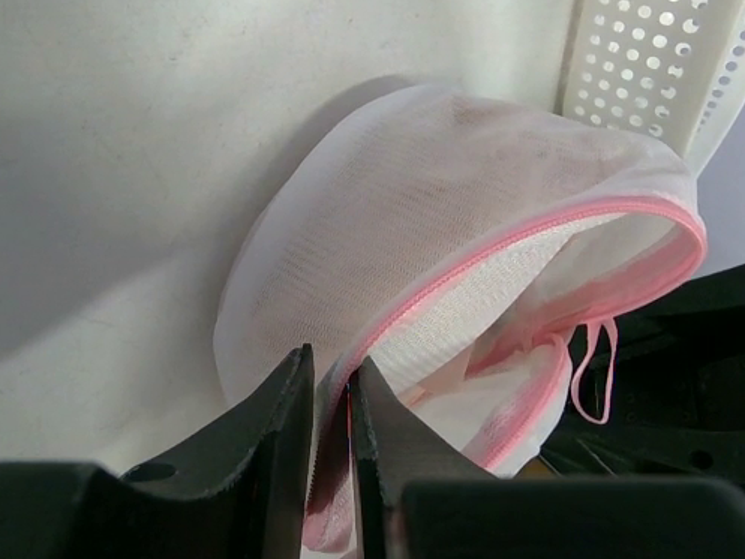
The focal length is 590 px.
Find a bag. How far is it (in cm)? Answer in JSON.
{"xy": [456, 228], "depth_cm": 15.8}
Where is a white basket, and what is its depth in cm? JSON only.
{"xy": [682, 11], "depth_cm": 28.8}
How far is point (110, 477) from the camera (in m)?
0.039
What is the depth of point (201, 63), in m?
0.154
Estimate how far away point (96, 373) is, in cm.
17.1
